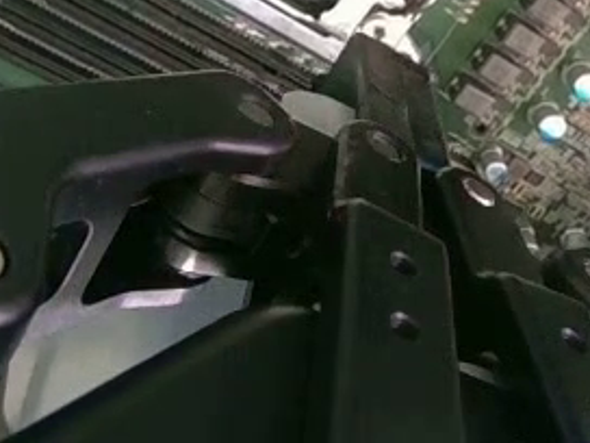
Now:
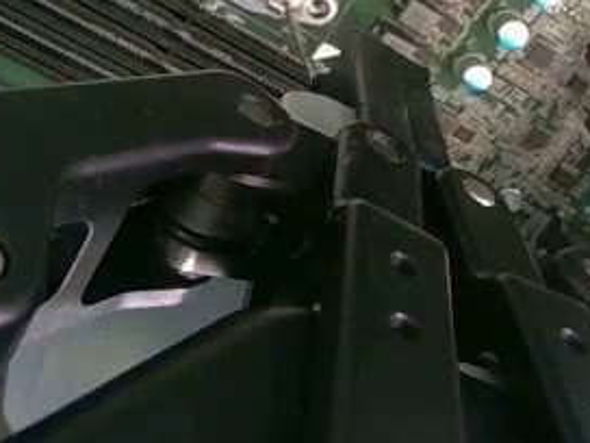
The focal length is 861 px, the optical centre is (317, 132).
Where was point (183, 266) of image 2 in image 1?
moved
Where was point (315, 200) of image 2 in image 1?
on the gripper
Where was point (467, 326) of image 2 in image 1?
on the gripper
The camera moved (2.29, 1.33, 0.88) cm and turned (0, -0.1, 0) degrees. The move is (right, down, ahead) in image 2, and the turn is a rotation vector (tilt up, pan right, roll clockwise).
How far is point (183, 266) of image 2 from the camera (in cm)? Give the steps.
Same point in image 1: it moved, so can't triangulate
Estimated depth ≈ 10.9 cm
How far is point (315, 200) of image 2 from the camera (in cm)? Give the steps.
Same point in image 1: it moves with the camera, so can't triangulate
Estimated depth ≈ 11.3 cm
